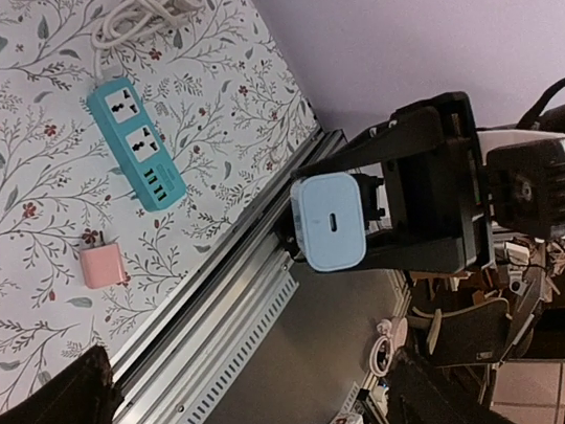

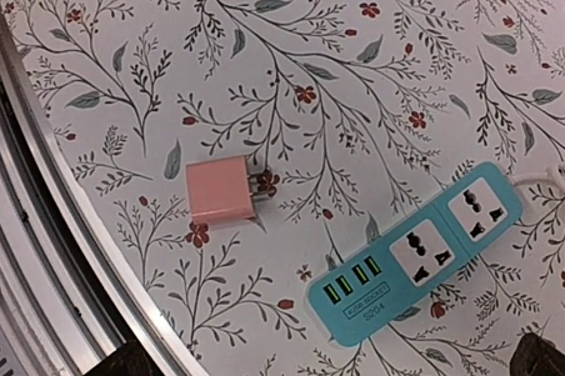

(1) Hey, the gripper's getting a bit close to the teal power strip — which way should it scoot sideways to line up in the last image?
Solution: Right
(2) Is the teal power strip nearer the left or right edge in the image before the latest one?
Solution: Left
